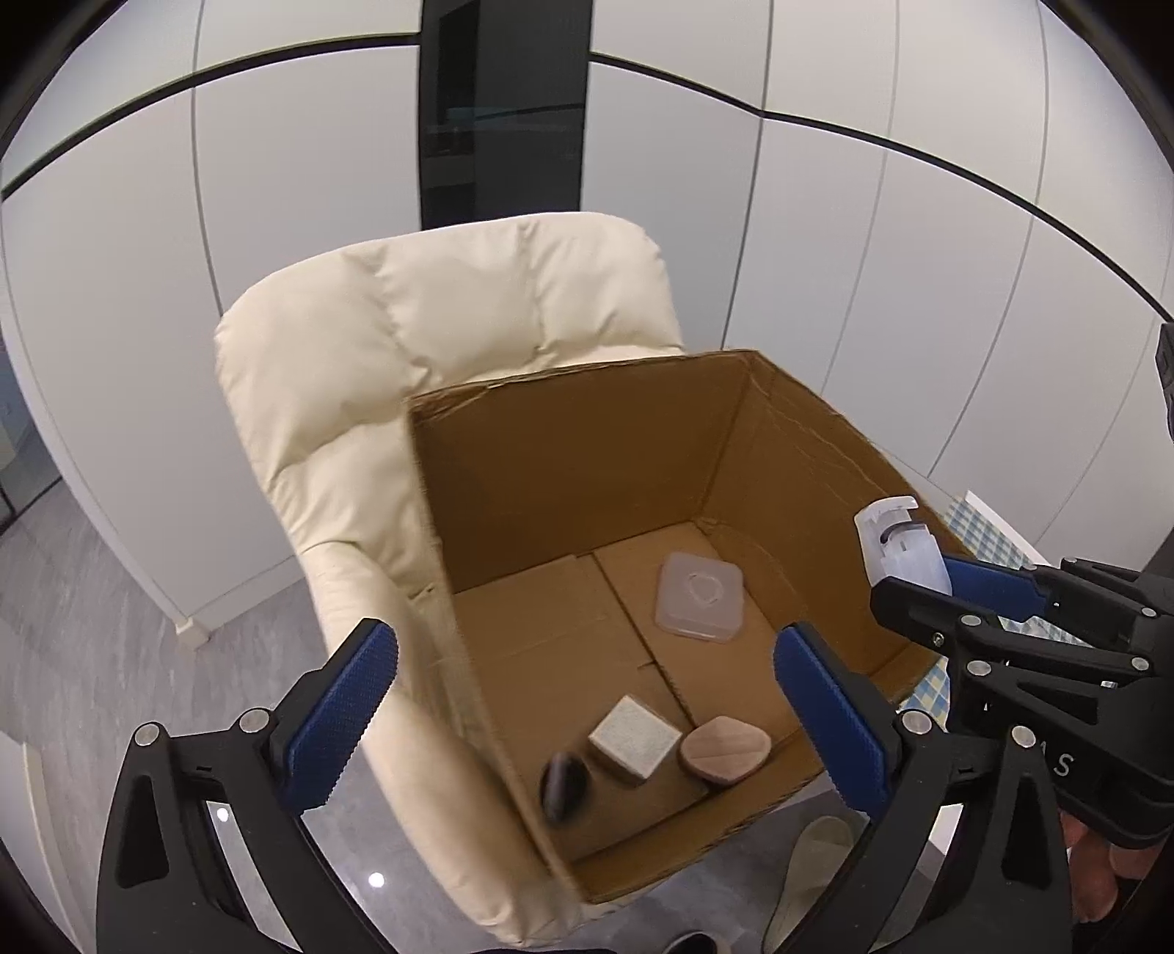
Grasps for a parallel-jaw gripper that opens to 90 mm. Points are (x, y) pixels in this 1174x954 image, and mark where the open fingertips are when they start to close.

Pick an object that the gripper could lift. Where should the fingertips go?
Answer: [[594, 721], [666, 771]]

